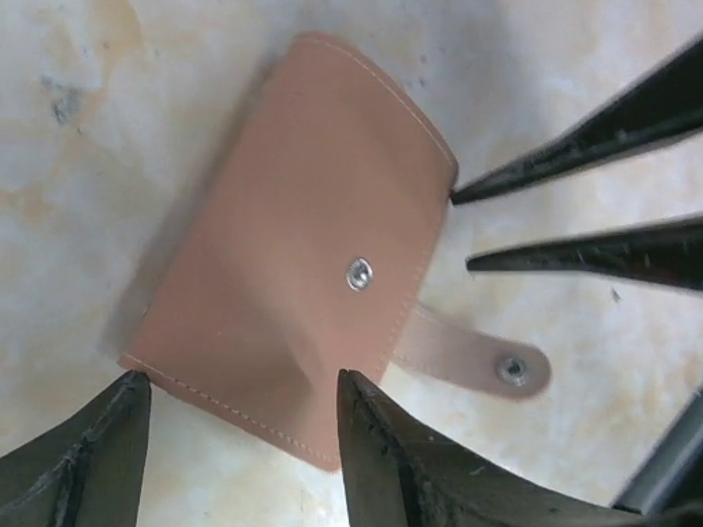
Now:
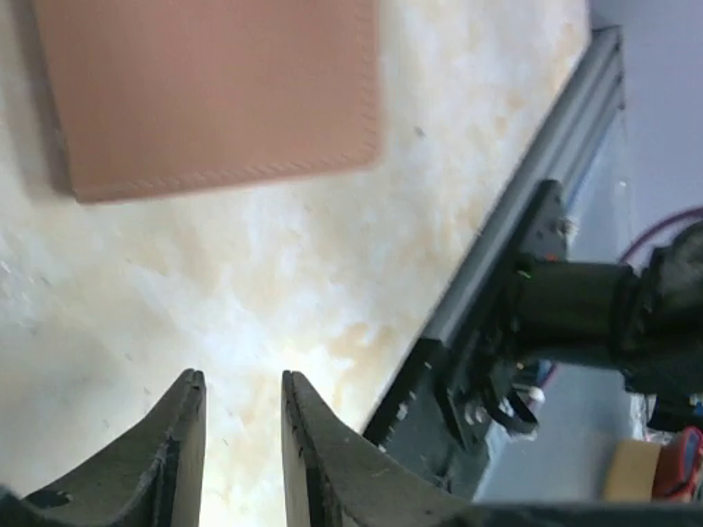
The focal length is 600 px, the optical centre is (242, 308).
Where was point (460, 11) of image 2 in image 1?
[674, 162]
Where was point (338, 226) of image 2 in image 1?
[511, 402]
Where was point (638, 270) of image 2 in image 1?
out of view
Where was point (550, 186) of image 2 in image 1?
out of view
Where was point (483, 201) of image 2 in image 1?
out of view
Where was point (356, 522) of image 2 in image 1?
on the gripper
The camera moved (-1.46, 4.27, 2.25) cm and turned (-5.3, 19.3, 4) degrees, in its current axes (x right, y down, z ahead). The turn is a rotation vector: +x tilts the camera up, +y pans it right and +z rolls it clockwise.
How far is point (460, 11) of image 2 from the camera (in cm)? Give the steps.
In image 1: (674, 162)
Lens distortion: small
With the camera's turn undone = (674, 162) rotated by (5.3, -19.3, -4) degrees = (415, 109)
Disparity in y = 109 - 11 = 98 px
Pixels from centre = 109 - 308 = -199 px
Depth = (focal length * move down - pixels from centre * move ahead) / disparity = (600 * 4.27 - (-199) * 2.25) / 98 = (2562 - (-447.75)) / 98 = 3009.75 / 98 = 30.7 cm
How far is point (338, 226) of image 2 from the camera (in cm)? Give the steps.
In image 1: (511, 402)
Lens distortion: small
With the camera's turn undone = (511, 402) rotated by (5.3, -19.3, -4) degrees = (295, 329)
Disparity in y = 329 - 226 = 103 px
Pixels from centre = 329 - 308 = 21 px
Depth = (focal length * move down - pixels from centre * move ahead) / disparity = (600 * 4.27 - 21 * 2.25) / 103 = (2562 - 47.25) / 103 = 2514.75 / 103 = 24.4 cm
